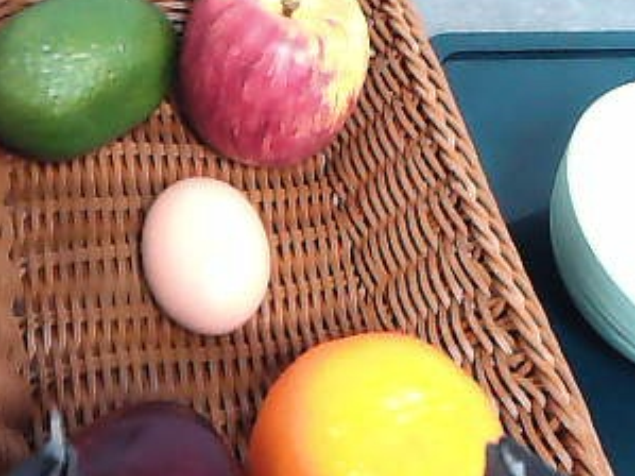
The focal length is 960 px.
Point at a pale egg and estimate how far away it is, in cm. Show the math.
Location: (207, 245)
Edges: (204, 179), (204, 332)
Span in pixels = 332 - 179 = 153 px
Actual span ≈ 5.5 cm
Distance from the camera = focal length · actual span / span in pixels = 960 · 5.5 / 153 = 34.5 cm
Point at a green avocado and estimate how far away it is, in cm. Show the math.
Location: (75, 71)
Edges: (38, 2), (111, 139)
Span in pixels = √((111 - 38)² + (139 - 2)²) = 155 px
Actual span ≈ 5.3 cm
Distance from the camera = focal length · actual span / span in pixels = 960 · 5.3 / 155 = 32.8 cm
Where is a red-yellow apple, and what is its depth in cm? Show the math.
Location: (277, 32)
Edges: (185, 35), (357, 92)
Span in pixels = √((357 - 185)² + (92 - 35)²) = 181 px
Actual span ≈ 6.6 cm
Distance from the camera = focal length · actual span / span in pixels = 960 · 6.6 / 181 = 35.0 cm
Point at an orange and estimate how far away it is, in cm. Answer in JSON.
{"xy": [368, 457], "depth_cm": 27.2}
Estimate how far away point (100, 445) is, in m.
0.258
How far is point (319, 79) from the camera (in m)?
0.344
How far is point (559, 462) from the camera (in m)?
0.303
